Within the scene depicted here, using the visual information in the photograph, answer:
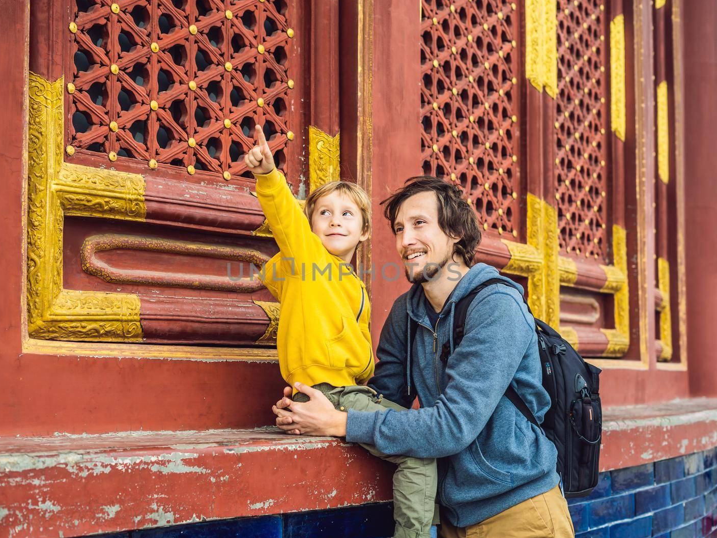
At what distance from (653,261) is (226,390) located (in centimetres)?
408

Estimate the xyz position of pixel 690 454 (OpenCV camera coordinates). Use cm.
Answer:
(194, 108, 488)

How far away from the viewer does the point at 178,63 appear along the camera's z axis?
3.14 metres

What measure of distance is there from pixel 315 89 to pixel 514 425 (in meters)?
1.74

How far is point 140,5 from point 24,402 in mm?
1492

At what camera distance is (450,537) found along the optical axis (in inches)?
104

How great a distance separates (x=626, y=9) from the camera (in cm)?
604

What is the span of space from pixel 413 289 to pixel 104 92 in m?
1.29

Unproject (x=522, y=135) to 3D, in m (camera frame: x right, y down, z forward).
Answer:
(0.94, -0.76, 4.78)

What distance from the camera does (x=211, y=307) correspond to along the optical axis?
3029 millimetres

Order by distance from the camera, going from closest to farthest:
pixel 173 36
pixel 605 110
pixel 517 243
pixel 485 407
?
1. pixel 485 407
2. pixel 173 36
3. pixel 517 243
4. pixel 605 110

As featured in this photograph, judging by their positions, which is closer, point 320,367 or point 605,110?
point 320,367

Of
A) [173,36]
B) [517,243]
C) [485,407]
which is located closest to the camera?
[485,407]

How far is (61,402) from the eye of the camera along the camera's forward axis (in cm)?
254

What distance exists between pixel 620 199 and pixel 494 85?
1.70 metres

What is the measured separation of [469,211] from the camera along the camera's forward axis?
2730 mm

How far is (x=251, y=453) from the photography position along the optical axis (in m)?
2.36

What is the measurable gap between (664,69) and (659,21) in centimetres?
41

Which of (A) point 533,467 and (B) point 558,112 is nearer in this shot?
(A) point 533,467

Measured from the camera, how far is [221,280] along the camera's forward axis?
314cm

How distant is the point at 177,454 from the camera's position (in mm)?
2204

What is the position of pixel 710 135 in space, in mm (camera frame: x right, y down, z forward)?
(3071, -1163, 7304)

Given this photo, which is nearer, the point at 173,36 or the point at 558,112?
the point at 173,36
